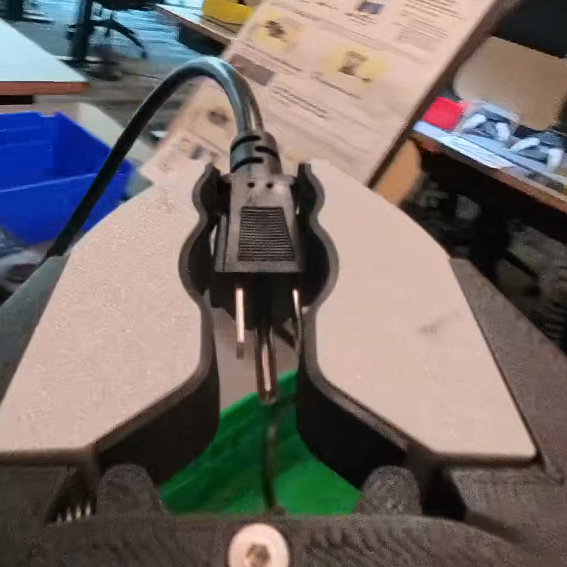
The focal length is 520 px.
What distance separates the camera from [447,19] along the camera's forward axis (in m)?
0.581

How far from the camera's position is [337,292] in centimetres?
8.9

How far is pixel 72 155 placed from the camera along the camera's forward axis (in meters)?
0.799

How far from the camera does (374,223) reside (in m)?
0.103

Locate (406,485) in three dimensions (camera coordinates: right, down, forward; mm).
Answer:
(14, 22, 65)

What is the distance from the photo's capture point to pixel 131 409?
7.1 centimetres

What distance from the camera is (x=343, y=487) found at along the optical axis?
0.545 meters

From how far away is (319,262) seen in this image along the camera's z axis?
0.102 m

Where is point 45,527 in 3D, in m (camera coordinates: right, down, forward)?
(-0.025, 0.024, 0.057)

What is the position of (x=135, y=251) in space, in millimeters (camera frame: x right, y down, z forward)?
(-27, -7, 94)

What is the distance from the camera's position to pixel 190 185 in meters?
0.111

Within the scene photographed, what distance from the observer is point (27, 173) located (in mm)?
797
